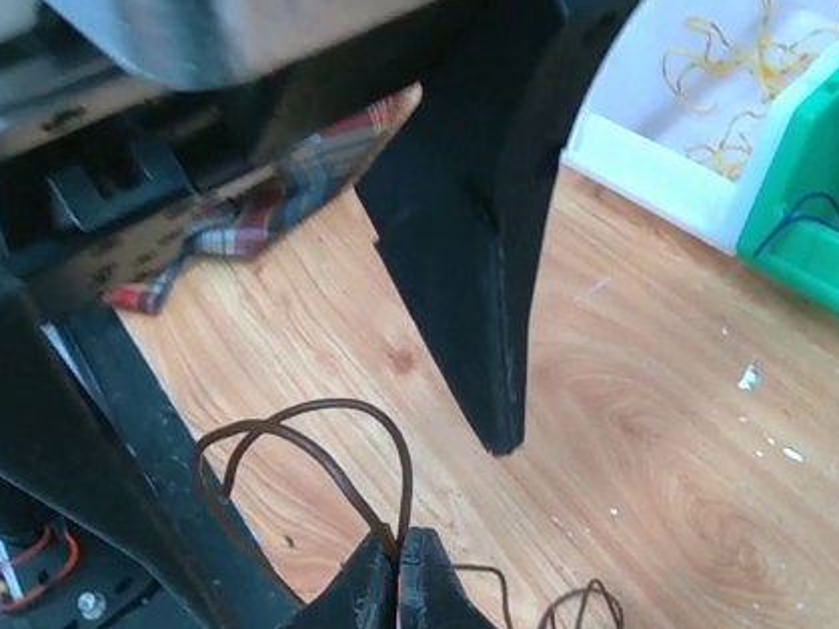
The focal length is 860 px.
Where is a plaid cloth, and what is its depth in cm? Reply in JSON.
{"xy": [239, 225], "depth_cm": 53.0}
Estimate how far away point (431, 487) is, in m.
0.41
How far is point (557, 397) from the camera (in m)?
0.42
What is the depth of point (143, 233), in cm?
15.6
